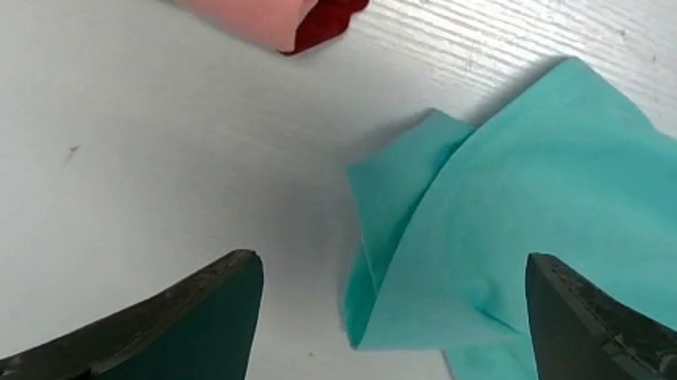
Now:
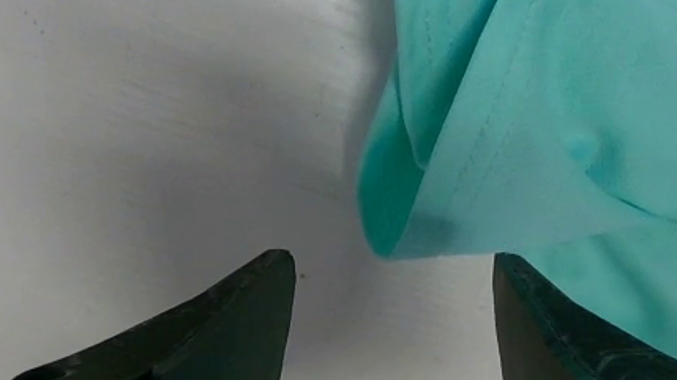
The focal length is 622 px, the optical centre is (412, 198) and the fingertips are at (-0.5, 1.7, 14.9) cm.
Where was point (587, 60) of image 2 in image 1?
[479, 240]
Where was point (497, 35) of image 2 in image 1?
[419, 224]
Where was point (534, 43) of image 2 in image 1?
[441, 231]
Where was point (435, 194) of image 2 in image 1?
[385, 312]
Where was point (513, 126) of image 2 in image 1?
[432, 277]
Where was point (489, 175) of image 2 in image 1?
[418, 304]
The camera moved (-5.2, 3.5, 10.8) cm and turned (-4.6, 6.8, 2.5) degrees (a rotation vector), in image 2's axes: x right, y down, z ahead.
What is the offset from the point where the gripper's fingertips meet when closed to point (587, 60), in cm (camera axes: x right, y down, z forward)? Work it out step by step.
Same point in image 1: (479, 240)
Lens distortion: small
Without the rotation = (479, 240) rotated by (4.6, -6.8, -2.5) degrees = (406, 189)
Disparity in x = 406 - 587 = -181 px
Pixels from centre = 406 - 412 = -6 px
Depth = (focal length * move right - pixels from centre * move ahead) / disparity = (622 * (-5.2) - (-6) * 10.8) / (-181) = (-3234.4 - (-64.8)) / (-181) = -3169.6 / (-181) = 17.5 cm
Right of the camera = (x - centre x) * depth / focal length = (587 - 412) * 17.5 / 622 = 4.9 cm
Down from the camera = (y - centre y) * depth / focal length = (60 - 198) * 17.5 / 622 = -3.9 cm
From the fingertips = (right, down, depth) - fingertips = (4.9, -3.9, 17.5) - (-0.5, 1.7, 14.9) = (5.4, -5.6, 2.6) cm
Would closing now pinch that exact spot? no
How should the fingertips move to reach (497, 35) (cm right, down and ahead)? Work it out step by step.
Same point in image 1: (419, 224)
Lens distortion: small
Without the rotation = (419, 224) rotated by (4.6, -6.8, -2.5) degrees = (345, 175)
Disparity in x = 345 - 497 = -152 px
Pixels from centre = 345 - 412 = -67 px
Depth = (focal length * move right - pixels from centre * move ahead) / disparity = (622 * (-5.2) - (-67) * 10.8) / (-152) = (-3234.4 - (-723.6)) / (-152) = -2510.8 / (-152) = 16.5 cm
Right of the camera = (x - centre x) * depth / focal length = (497 - 412) * 16.5 / 622 = 2.3 cm
Down from the camera = (y - centre y) * depth / focal length = (35 - 198) * 16.5 / 622 = -4.3 cm
From the fingertips = (right, down, depth) - fingertips = (2.3, -4.3, 16.5) - (-0.5, 1.7, 14.9) = (2.8, -6.0, 1.6) cm
Would closing now pinch that exact spot? no
